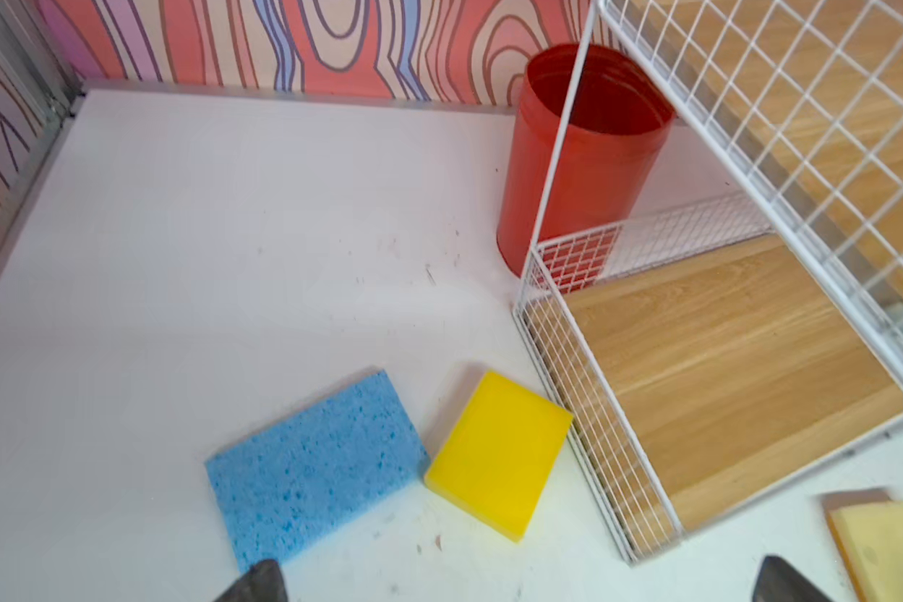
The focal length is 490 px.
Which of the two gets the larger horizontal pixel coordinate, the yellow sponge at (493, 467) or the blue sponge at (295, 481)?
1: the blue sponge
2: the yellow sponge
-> 2
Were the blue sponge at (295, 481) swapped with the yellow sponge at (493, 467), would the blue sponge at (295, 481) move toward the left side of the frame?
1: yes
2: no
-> 2
